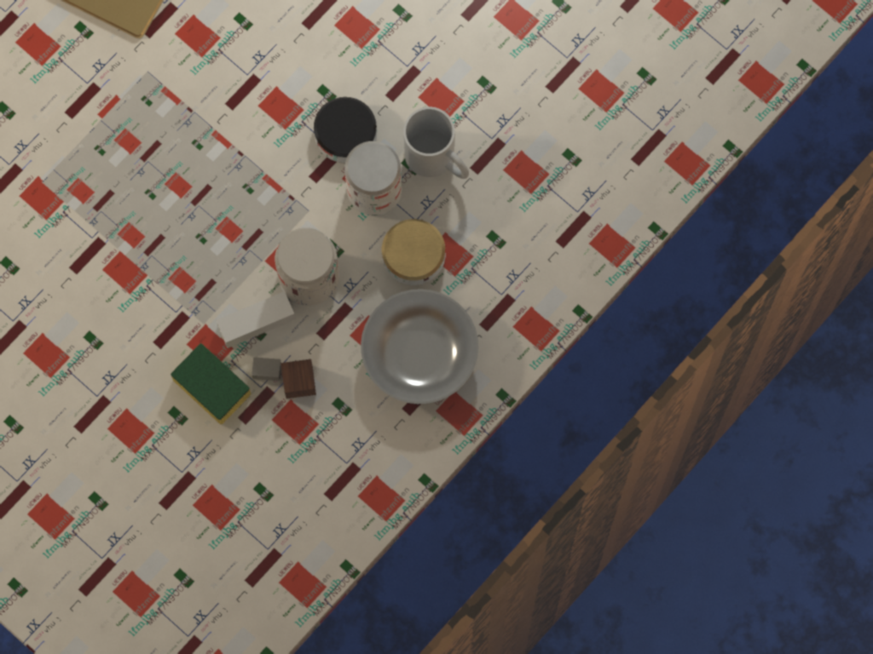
> Let me check the distance from the jar at column 307, row 266 to the bowl at column 419, row 346.
[1] 0.11 meters
[2] 0.20 meters
[2] 0.20 meters
> Report the depth value at the bowl at column 419, row 346.
[1] 2.54 meters
[2] 6.80 meters
[3] 1.56 meters
[4] 4.16 meters
[4] 4.16 meters
> Calculate the distance from pixel column 829, row 404 to pixel column 397, row 260.
[1] 1.07 meters
[2] 0.26 meters
[3] 0.13 meters
[4] 0.53 meters
[1] 1.07 meters
> Is the gap between the camera and pixel column 397, row 260 smaller than 6 meters?
[1] No
[2] Yes
[2] Yes
> Can you tell if pixel column 829, row 404 is more than 12 meters away from the camera?
[1] No
[2] Yes
[1] No
> Please tell me the depth of the can at column 343, row 127 as seen from the camera.
[1] 2.04 meters
[2] 4.20 meters
[2] 4.20 meters
